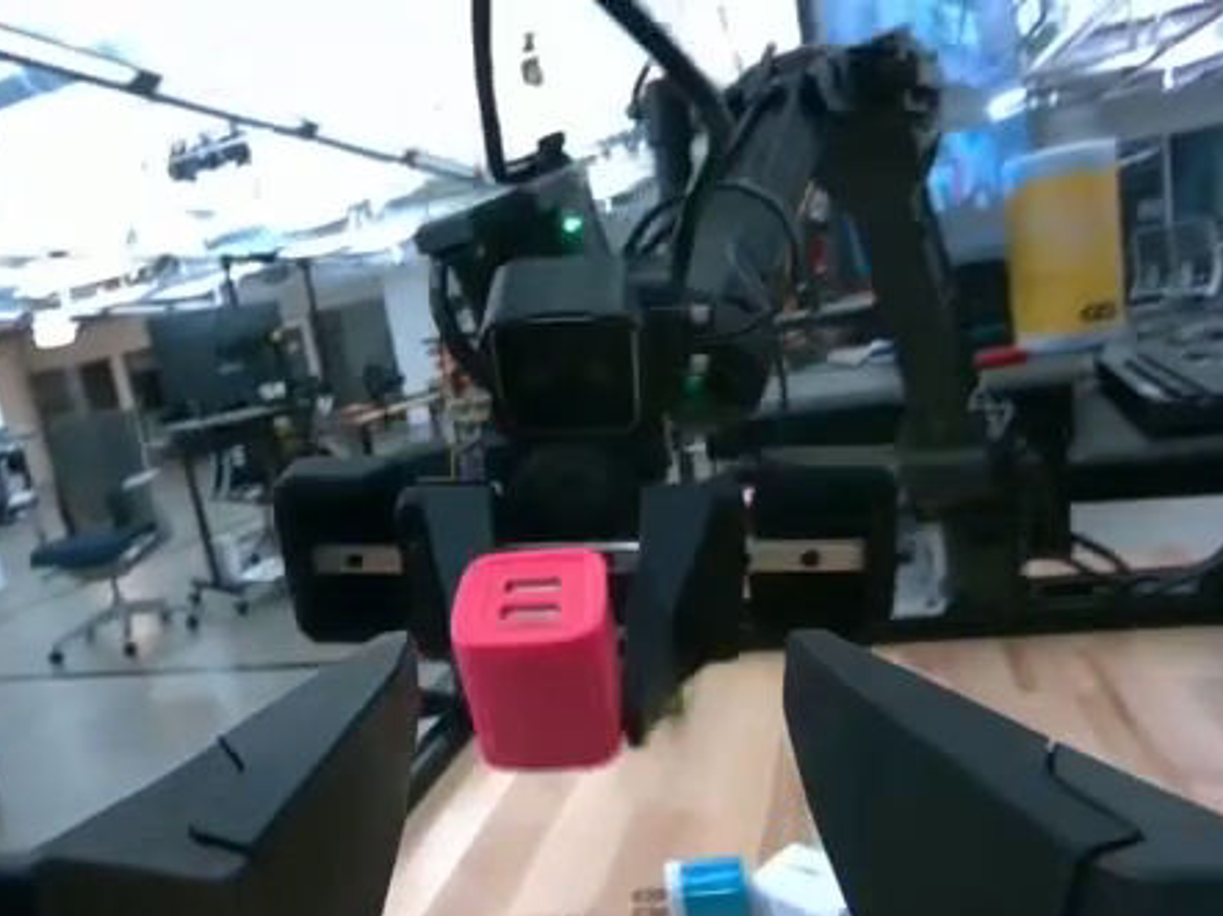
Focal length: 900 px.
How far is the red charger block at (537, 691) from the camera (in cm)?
18.9
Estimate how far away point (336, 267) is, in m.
4.714
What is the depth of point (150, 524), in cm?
392.3
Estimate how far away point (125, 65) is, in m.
3.400
